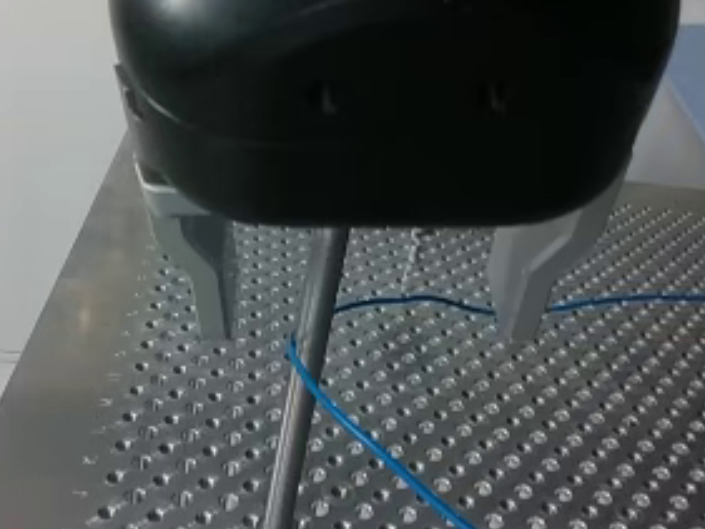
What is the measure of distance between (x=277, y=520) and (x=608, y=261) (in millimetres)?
399

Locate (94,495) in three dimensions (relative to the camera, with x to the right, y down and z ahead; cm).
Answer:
(-11.0, 9.9, 31.9)

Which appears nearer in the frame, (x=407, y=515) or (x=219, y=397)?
(x=407, y=515)

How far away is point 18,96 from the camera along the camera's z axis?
3.681 feet

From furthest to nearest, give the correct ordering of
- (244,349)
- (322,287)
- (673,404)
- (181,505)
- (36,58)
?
(36,58) > (673,404) > (244,349) > (181,505) > (322,287)

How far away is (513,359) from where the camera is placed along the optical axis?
46.6cm

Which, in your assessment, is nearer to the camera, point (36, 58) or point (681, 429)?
point (681, 429)

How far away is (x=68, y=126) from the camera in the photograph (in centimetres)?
115.3

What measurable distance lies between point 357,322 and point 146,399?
0.148 meters

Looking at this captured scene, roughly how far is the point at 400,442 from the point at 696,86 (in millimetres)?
897

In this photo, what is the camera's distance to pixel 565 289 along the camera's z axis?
559 mm

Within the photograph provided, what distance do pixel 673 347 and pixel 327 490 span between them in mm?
283

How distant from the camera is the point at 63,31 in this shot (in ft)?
3.555

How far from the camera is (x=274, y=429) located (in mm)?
374

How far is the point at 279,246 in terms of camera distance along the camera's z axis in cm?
54.0

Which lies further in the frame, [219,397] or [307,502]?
[219,397]

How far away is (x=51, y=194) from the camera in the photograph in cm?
120.5

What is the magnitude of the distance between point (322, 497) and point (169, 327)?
14.7 centimetres

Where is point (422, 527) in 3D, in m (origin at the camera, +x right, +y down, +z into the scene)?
(0.031, 0.116, 0.337)

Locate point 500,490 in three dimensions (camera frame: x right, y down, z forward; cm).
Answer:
(7.0, 10.8, 36.6)

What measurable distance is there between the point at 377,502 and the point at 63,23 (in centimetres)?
96.1

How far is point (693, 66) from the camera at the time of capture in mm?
1119

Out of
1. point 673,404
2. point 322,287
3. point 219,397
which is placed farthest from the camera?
point 673,404
